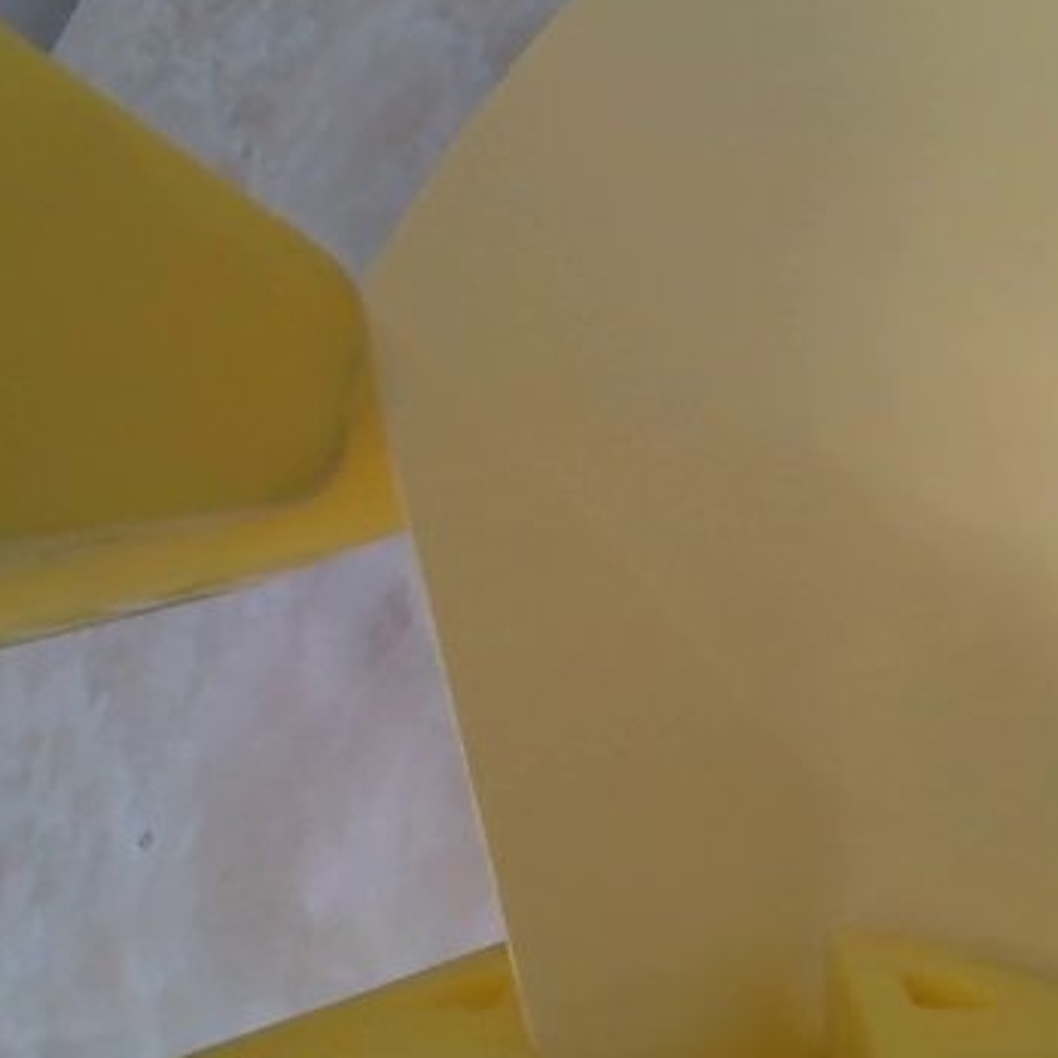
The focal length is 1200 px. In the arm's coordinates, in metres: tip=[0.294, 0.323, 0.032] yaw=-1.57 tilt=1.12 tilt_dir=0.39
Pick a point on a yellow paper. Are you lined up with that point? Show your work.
Yellow paper: at (904, 309)
Going straight down, the gripper lands at: (713, 987)
Offset right in the image ≈ 0.018 m
Offset up in the image ≈ 0.066 m
Image right, in the arm's axes = (cos(yaw), sin(yaw)) = (cos(-1.57), sin(-1.57)) = (0.001, -1.000)
Image up, in the arm's axes = (-sin(yaw), cos(yaw)) = (1.000, 0.001)
Move = offset right × image right + offset up × image up = 0.018 × (0.001, -1.000) + 0.066 × (1.000, 0.001) = (0.066, -0.018) m
Goal = tip + move = (0.294, 0.323) + (0.066, -0.018) = (0.360, 0.305) m
Length of the move = √(0.066² + (-0.018)²) = 0.068 m
Lined up (within 0.02 m)? 0.068 ≥ 0.02, so no
